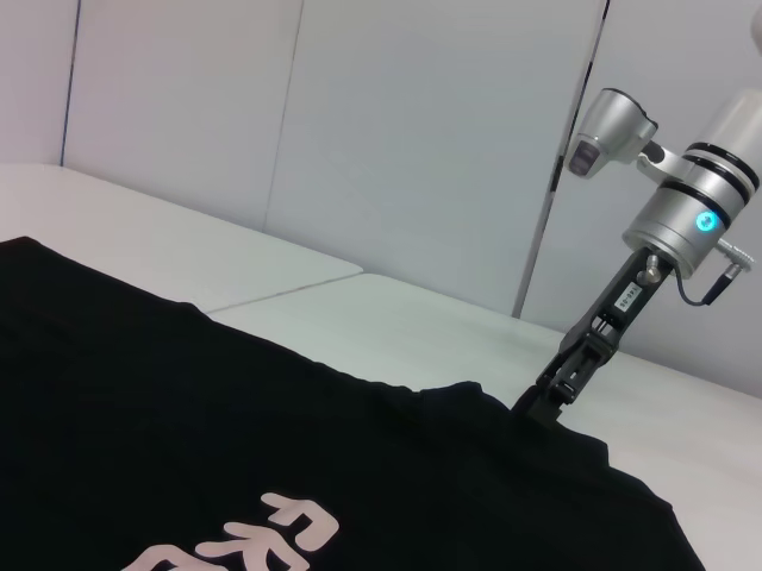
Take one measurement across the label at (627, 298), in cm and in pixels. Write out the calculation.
Actual span ≈ 2.0 cm
Edge pixels: (620, 308), (637, 285)
Span in pixels = √((637 − 620)² + (308 − 285)²) = 29 px
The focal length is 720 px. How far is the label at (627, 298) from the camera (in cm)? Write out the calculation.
Depth = focal length × actual span ÷ span in pixels = 720 × 2.0 ÷ 29 = 49.7 cm
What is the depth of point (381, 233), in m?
0.917
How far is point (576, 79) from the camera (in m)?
0.792
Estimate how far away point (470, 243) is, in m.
0.869
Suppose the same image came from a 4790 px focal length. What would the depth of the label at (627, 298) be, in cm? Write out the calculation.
Depth = focal length × actual span ÷ span in pixels = 4790 × 2.0 ÷ 29 = 330.3 cm
